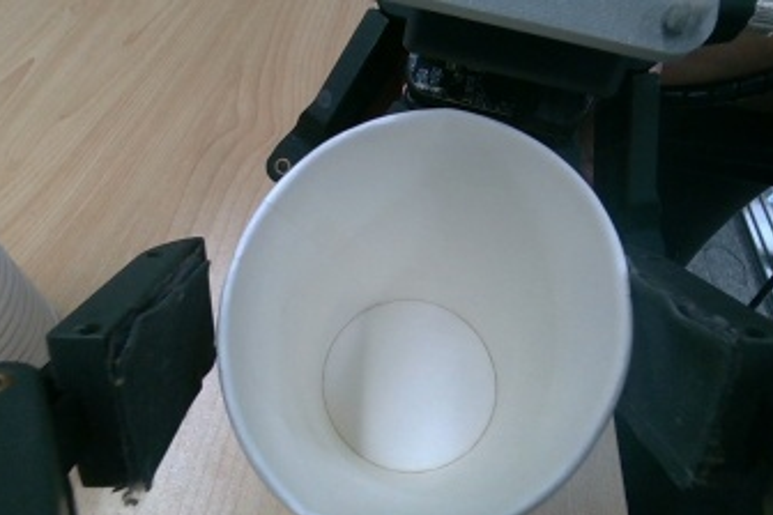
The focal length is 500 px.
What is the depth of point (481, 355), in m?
0.11
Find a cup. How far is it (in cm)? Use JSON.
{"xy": [419, 346], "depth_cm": 11.7}
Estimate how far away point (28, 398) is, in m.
0.06
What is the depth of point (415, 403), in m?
0.11
